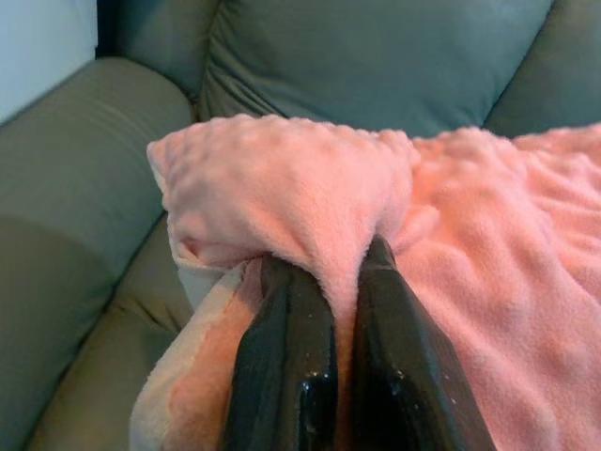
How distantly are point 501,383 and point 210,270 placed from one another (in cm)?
8.0

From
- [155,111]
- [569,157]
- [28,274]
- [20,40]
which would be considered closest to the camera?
[569,157]

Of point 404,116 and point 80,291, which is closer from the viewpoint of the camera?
point 80,291

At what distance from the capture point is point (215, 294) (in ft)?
0.328

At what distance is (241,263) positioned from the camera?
10.2cm

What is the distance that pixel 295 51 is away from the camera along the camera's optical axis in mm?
554

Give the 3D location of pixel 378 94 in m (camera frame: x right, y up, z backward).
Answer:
(0.112, 0.205, -0.590)

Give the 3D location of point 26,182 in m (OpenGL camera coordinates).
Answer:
(-0.263, 0.040, -0.349)

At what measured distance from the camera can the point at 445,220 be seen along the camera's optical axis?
4.88 inches

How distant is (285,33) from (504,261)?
53.3cm

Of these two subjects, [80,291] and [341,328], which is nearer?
[341,328]

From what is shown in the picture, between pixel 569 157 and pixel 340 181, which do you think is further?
pixel 569 157

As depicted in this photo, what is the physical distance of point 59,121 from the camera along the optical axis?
0.422m

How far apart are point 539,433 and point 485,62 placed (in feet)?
2.147

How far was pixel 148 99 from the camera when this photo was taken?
0.555 metres

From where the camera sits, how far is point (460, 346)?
8.8 cm

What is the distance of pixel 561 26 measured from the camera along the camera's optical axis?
61.6 centimetres

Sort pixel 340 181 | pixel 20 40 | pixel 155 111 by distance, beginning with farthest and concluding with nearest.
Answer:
pixel 155 111 → pixel 20 40 → pixel 340 181

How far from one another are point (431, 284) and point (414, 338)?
0.043 meters

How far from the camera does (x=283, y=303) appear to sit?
0.233 feet

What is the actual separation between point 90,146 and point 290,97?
0.291 meters

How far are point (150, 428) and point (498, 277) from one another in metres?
0.090

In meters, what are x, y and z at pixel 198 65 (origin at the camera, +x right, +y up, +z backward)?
(-0.178, 0.264, -0.616)
